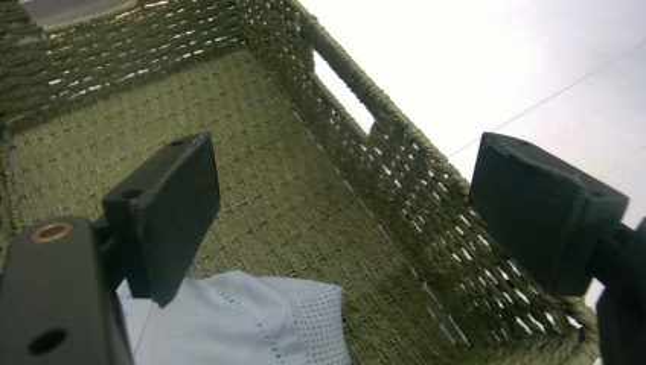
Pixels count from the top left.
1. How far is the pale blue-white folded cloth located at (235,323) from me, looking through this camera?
Approximately 17.3 cm.
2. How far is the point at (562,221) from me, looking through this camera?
Approximately 7.1 cm.
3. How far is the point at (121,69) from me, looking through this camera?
Approximately 32.6 cm.
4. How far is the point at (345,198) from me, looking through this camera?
Approximately 28.0 cm.
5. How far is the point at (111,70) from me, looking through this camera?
Approximately 32.2 cm.
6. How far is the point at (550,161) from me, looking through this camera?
Approximately 7.7 cm.
